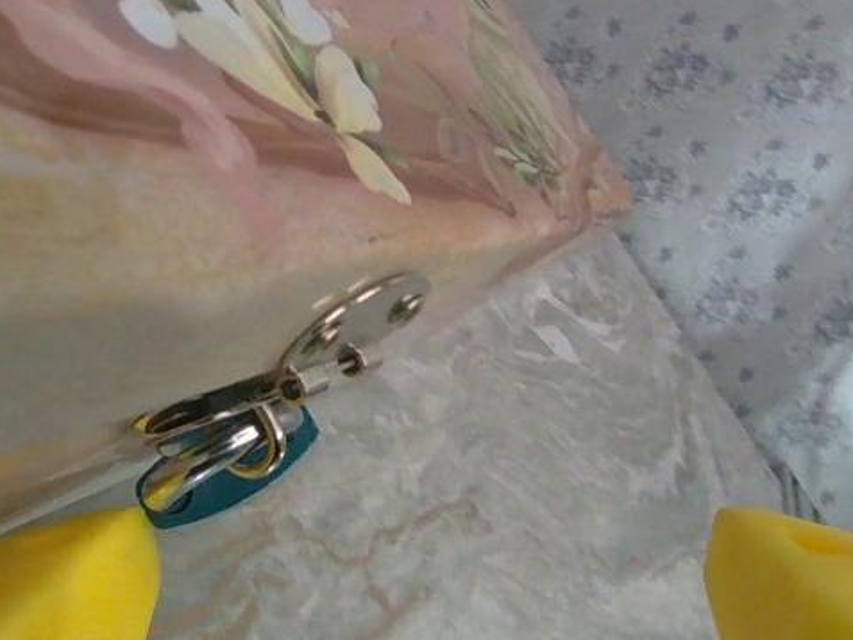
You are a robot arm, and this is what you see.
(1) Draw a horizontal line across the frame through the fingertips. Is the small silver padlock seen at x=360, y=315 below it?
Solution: No.
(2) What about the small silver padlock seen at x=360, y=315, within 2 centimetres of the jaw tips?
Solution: No.
